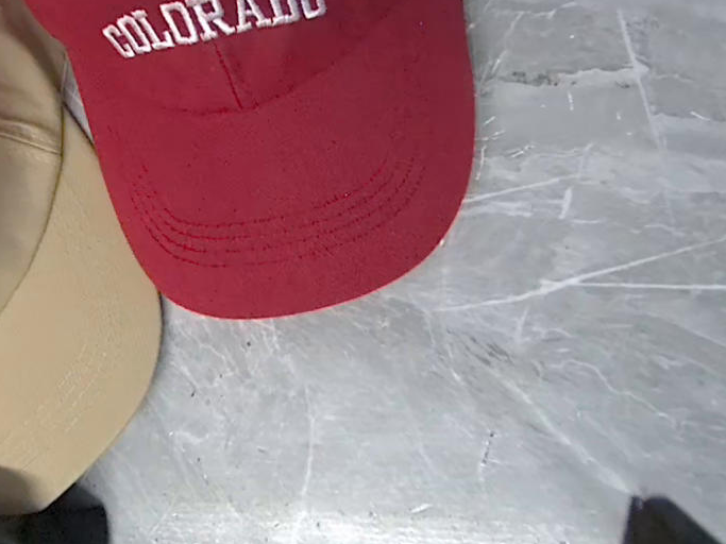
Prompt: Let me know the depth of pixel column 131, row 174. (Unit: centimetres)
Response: Maybe 29.0 centimetres.

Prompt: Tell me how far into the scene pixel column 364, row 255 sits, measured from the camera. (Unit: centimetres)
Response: Estimated at 27.1 centimetres.

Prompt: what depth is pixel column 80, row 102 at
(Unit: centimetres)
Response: Around 32.8 centimetres.

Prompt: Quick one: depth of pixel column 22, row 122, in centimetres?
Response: About 30.8 centimetres.

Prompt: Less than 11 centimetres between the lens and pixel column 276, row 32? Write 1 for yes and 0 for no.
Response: 0

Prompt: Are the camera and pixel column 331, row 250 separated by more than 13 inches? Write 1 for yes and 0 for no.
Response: 0

